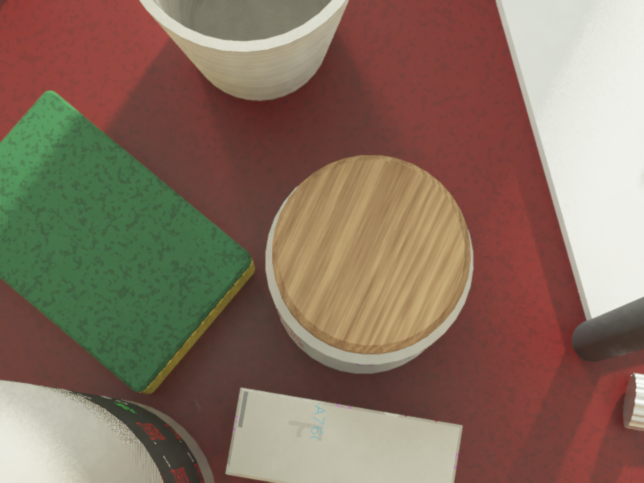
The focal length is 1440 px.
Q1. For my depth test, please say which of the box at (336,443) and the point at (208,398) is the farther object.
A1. the point at (208,398)

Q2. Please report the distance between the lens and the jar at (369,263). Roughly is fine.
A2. 0.42 m

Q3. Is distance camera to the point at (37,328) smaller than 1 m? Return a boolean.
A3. true

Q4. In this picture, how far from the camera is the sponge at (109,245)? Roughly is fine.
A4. 0.48 m

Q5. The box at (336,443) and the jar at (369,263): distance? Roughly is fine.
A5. 0.05 m

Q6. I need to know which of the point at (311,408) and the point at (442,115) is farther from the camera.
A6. the point at (442,115)

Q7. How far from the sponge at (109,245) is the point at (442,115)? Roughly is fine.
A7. 0.13 m

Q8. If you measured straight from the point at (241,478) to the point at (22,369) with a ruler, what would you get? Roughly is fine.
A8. 0.09 m

